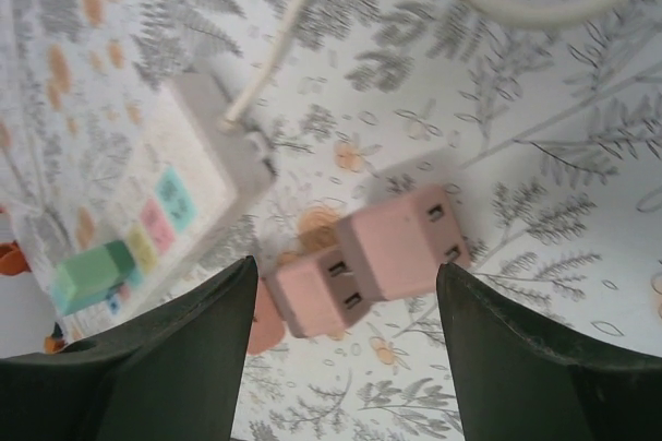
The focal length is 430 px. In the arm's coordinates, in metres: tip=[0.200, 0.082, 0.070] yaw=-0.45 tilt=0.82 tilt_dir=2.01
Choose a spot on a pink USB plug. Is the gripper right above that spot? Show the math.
Pink USB plug: pixel (396, 242)
Where the gripper would land: (393, 241)
Gap right in the picture ≈ 0.001 m
Gap up in the picture ≈ 0.000 m
Picture right, in the arm's axes = (cos(yaw), sin(yaw)) = (cos(-0.45), sin(-0.45)) = (0.900, -0.435)
Picture up, in the arm's axes = (-sin(yaw), cos(yaw)) = (0.435, 0.900)
Move = gap right * picture right + gap up * picture up = 0.001 * (0.900, -0.435) + 0.000 * (0.435, 0.900) = (0.001, 0.000) m
Goal = tip + move = (0.200, 0.082) + (0.001, 0.000) = (0.201, 0.082) m
Distance to move = sqrt(0.001^2 + 0.000^2) = 0.001 m
Lined up (within 0.02 m)? 0.001 < 0.02, so yes
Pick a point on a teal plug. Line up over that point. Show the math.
Teal plug: pixel (85, 278)
Where the gripper would land: (393, 241)
Gap right in the picture ≈ -0.239 m
Gap up in the picture ≈ -0.089 m
Picture right, in the arm's axes = (cos(yaw), sin(yaw)) = (cos(-0.45), sin(-0.45)) = (0.900, -0.435)
Picture up, in the arm's axes = (-sin(yaw), cos(yaw)) = (0.435, 0.900)
Move = gap right * picture right + gap up * picture up = -0.239 * (0.900, -0.435) + (-0.089) * (0.435, 0.900) = (-0.254, 0.024) m
Goal = tip + move = (0.200, 0.082) + (-0.254, 0.024) = (-0.054, 0.106) m
Distance to move = sqrt((-0.254)^2 + 0.024^2) = 0.255 m
Lined up to begin with (within 0.02 m)? 0.255 >= 0.02, so no
